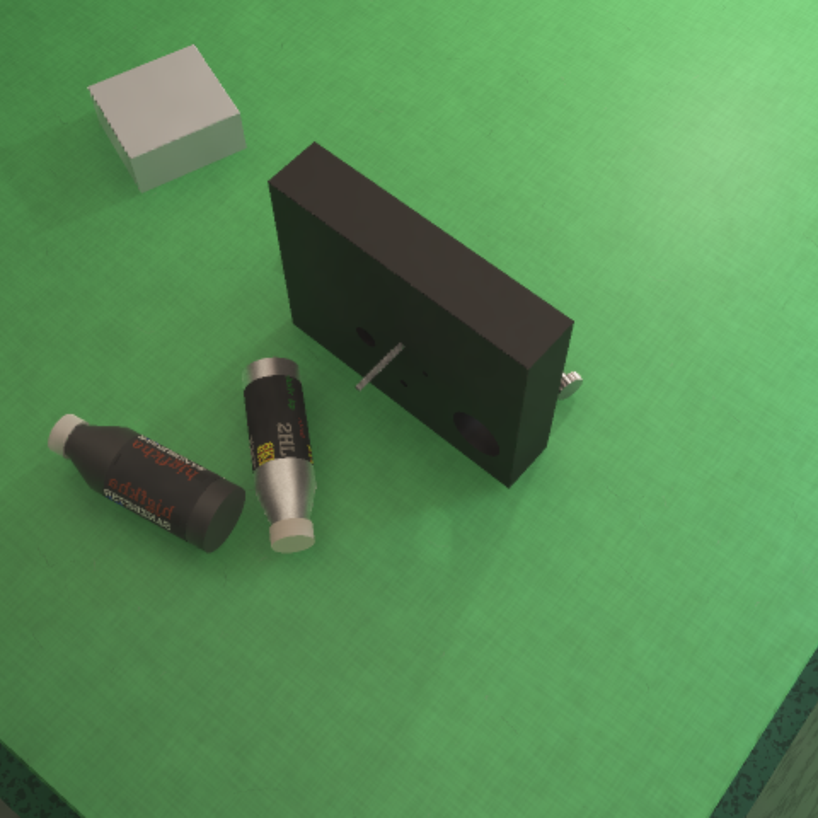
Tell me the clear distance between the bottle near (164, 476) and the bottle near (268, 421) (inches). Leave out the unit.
0.3
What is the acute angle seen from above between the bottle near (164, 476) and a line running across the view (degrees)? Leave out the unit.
29
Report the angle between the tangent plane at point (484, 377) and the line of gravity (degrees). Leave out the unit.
0
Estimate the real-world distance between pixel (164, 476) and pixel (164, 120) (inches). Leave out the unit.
12.8
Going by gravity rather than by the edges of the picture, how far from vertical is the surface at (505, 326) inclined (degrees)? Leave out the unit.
90
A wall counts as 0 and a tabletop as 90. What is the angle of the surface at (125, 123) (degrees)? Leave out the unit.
90
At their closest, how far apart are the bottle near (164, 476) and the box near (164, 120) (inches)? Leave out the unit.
8.8
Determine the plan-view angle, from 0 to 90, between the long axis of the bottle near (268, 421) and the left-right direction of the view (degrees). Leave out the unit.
80
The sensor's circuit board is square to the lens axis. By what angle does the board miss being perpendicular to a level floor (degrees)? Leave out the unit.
62
